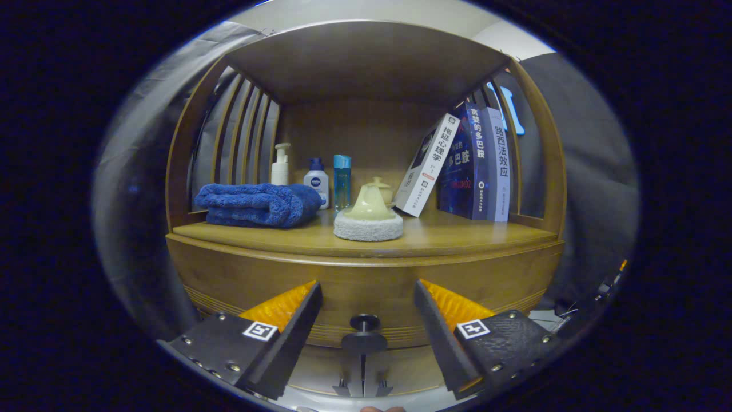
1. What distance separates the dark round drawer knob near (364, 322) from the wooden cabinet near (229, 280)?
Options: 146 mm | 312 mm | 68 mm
146 mm
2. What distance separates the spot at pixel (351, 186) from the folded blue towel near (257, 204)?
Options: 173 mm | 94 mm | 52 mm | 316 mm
316 mm
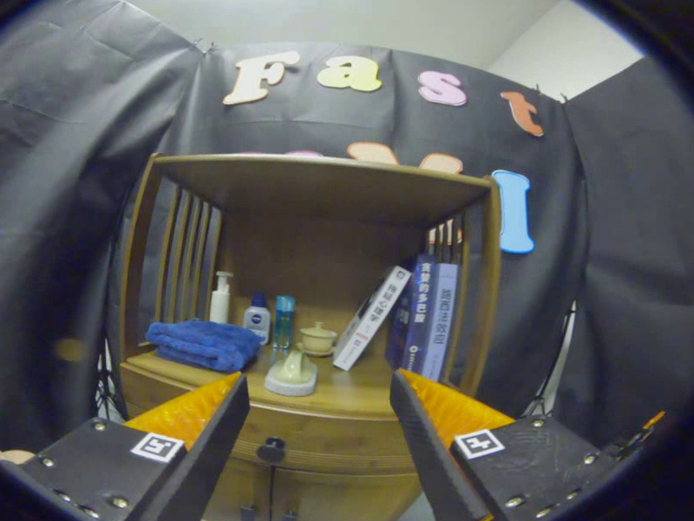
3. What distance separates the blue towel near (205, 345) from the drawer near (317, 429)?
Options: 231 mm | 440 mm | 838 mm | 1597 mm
231 mm
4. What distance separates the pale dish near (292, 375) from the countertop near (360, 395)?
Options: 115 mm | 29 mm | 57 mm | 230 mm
115 mm
